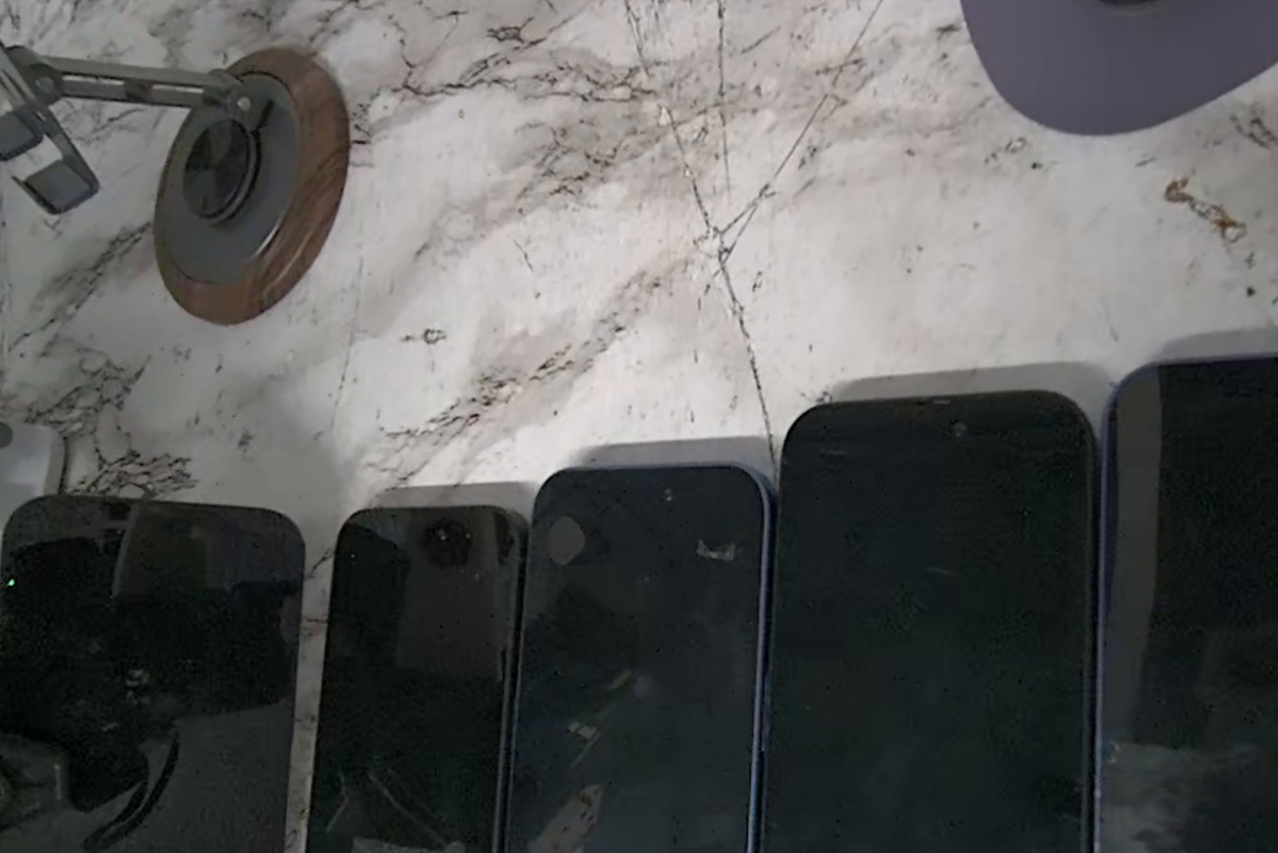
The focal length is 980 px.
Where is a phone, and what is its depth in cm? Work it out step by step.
Position in the image: (938, 502)
Endpoints: (768, 770), (1088, 784)
Size in the image = √((1088 - 768)² + (784 - 770)²) = 320 px
True size ≈ 6.9 cm
Depth = focal length · true size / size in the image = 980 · 6.9 / 320 = 21.1 cm
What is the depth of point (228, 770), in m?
0.28
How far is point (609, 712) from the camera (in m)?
0.24
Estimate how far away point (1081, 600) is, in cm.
19.6
